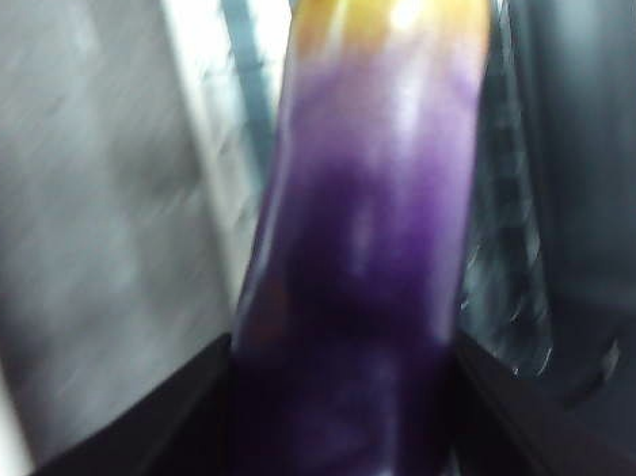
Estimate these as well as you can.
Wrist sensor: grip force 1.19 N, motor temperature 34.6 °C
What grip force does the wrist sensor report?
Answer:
1.19 N
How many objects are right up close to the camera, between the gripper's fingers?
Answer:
There is one object between the fingers.
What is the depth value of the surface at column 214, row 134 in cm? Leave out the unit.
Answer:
28.1
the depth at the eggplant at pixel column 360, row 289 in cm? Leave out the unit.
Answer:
9.3
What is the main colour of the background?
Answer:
Mostly grey
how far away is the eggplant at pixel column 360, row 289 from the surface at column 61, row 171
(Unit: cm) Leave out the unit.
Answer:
18.4
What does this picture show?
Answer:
It is a blurry close-up of a shiny, long purple object with a yellowish end, held between dark gripper fingers.
